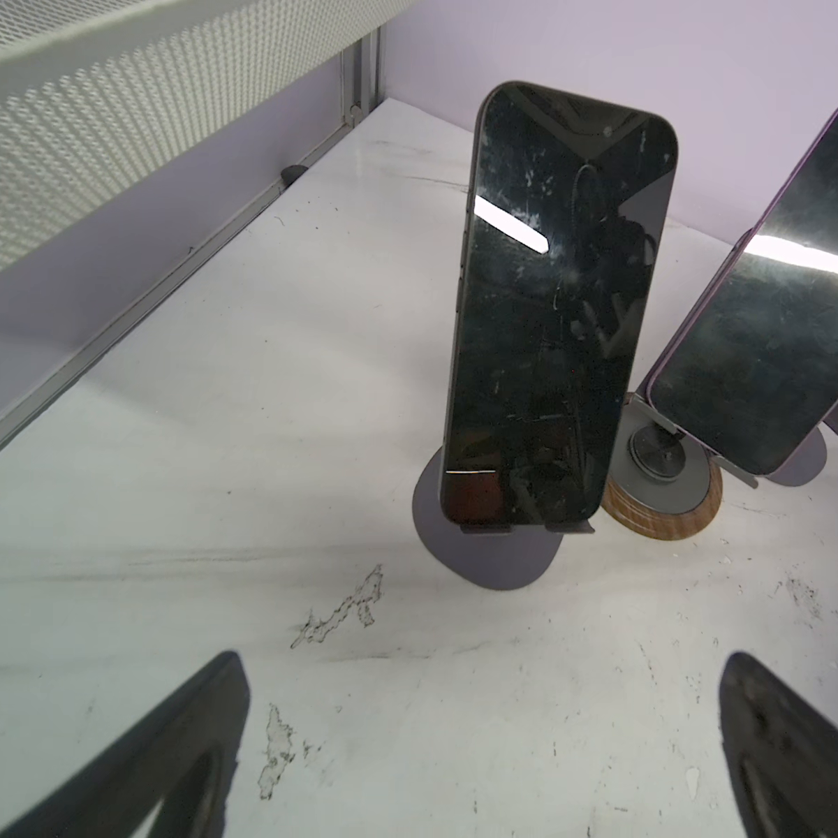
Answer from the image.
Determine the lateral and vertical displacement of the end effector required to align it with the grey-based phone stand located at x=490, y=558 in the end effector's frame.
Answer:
In the gripper frame, pointing the fingers straight at the grey-based phone stand located at x=490, y=558 calls for a shift of 0.1 inches right and 3.3 inches down.
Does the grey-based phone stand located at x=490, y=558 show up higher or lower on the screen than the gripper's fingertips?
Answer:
In the image, the grey-based phone stand located at x=490, y=558 appears higher than the gripper's fingertips.
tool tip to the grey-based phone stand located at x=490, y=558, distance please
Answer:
About 5.9 inches from the grey-based phone stand located at x=490, y=558.
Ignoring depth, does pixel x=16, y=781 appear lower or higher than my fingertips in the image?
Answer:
In the image, pixel x=16, y=781 appears lower than the fingertips.
